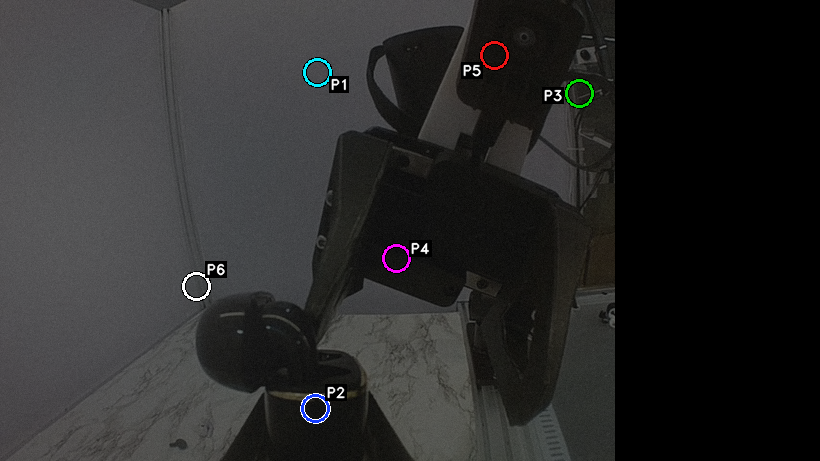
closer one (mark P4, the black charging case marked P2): the black charging case marked P2
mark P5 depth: 3.4 inches
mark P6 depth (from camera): 37.4 inches
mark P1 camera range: 27.6 inches
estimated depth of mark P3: 19.5 inches
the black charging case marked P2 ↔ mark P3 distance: 31.6 inches
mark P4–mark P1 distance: 27.1 inches
